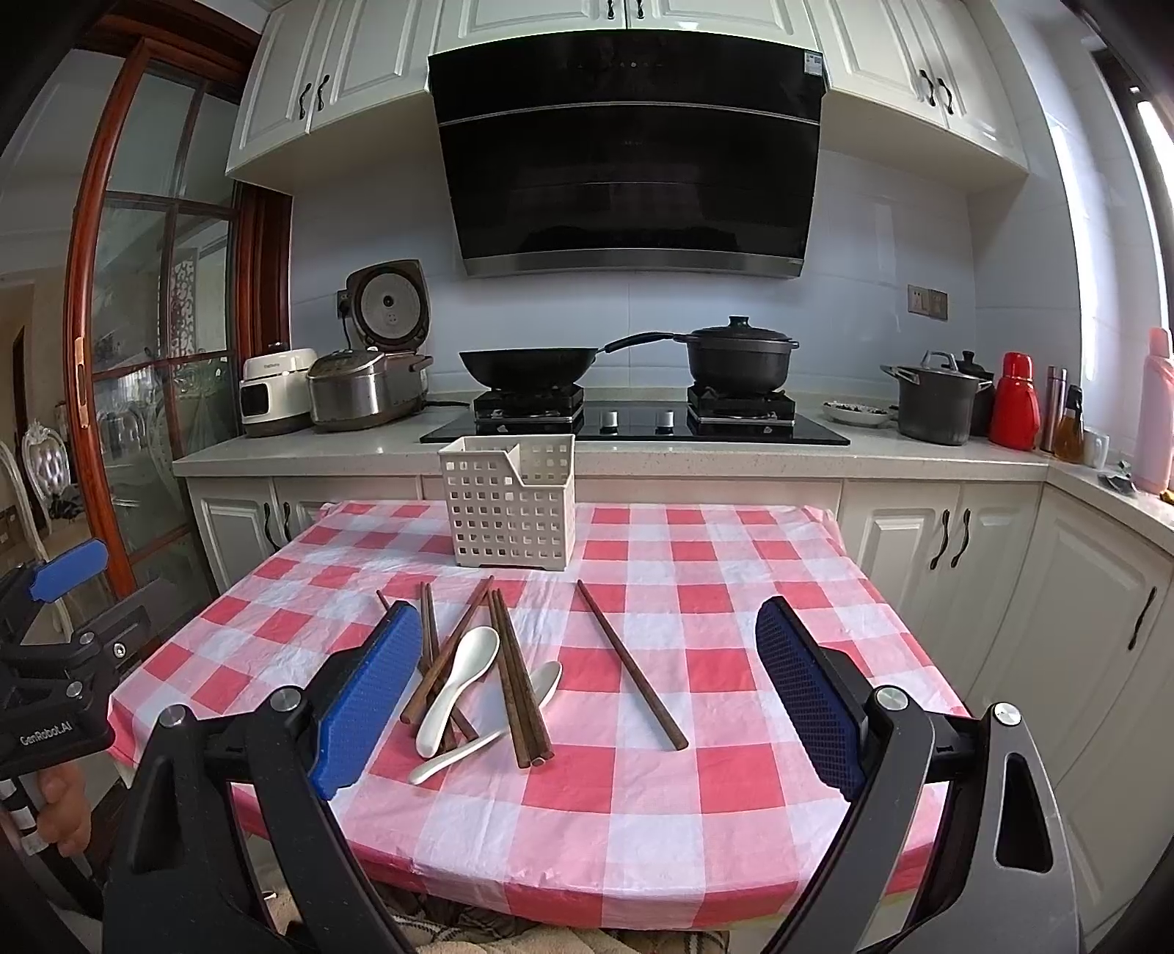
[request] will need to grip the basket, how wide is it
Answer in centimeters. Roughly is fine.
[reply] Approx. 15 centimetres.
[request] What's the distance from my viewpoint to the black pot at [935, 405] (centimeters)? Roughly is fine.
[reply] Approx. 73 centimetres.
